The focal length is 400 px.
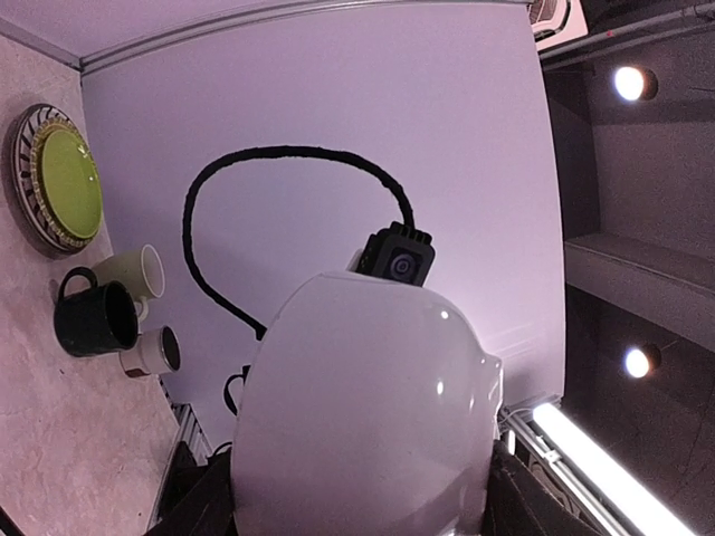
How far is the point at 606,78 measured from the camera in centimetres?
239.7

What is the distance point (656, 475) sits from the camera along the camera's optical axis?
7.168 feet

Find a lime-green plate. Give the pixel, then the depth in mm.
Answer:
[67,184], 401 mm

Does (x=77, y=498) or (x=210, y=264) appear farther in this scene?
(x=210, y=264)

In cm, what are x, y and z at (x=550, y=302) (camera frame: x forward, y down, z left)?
(88.3, 8.1, -46.5)

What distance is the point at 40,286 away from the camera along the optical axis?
0.370 meters

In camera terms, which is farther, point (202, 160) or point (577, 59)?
point (577, 59)

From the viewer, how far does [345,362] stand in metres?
0.084

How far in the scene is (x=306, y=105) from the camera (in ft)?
2.240

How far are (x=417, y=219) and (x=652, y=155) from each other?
8.231ft

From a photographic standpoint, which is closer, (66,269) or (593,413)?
(66,269)

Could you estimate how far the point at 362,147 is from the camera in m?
0.720

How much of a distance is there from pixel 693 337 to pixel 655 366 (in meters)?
0.511

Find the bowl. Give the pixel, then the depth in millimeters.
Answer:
(369, 413), 79 millimeters

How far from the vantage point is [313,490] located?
0.075 meters

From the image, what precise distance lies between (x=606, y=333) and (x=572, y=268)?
715 mm

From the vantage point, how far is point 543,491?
67 millimetres

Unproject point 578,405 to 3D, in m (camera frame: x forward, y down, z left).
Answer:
(3.202, 1.301, -2.081)

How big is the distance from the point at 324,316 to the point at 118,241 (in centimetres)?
73.5

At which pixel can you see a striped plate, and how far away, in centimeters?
[25, 145], 32.2 centimeters
